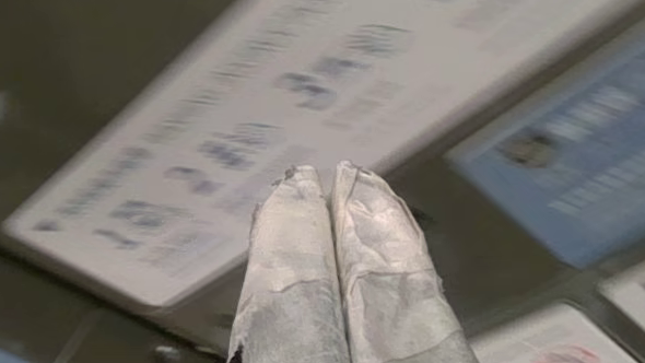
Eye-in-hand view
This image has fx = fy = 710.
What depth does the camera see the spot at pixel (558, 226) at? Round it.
0.35 metres
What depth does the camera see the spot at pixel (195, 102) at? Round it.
0.29 metres
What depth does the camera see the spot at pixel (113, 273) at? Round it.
0.36 metres
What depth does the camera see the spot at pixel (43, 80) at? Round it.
0.28 metres
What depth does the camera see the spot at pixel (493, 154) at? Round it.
0.32 metres
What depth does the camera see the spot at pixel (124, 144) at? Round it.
0.30 metres
